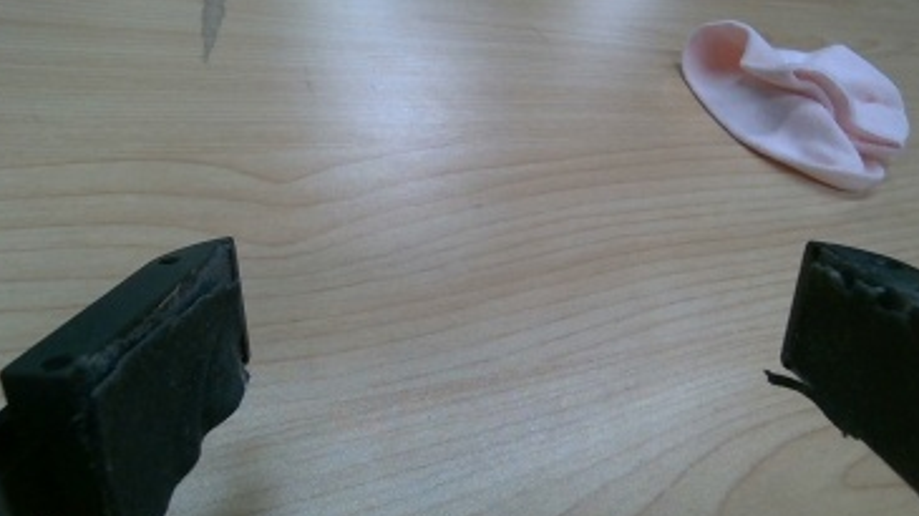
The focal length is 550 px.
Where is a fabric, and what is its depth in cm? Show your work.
Pixel: (809, 104)
Edge pixels: (688, 46), (902, 147)
Span in pixels = √((902 − 688)² + (147 − 46)²) = 237 px
True span ≈ 9.9 cm
Distance from the camera = focal length × true span / span in pixels = 550 × 9.9 / 237 = 23.0 cm
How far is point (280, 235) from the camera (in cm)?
14.7
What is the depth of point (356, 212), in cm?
15.8
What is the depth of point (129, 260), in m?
0.132
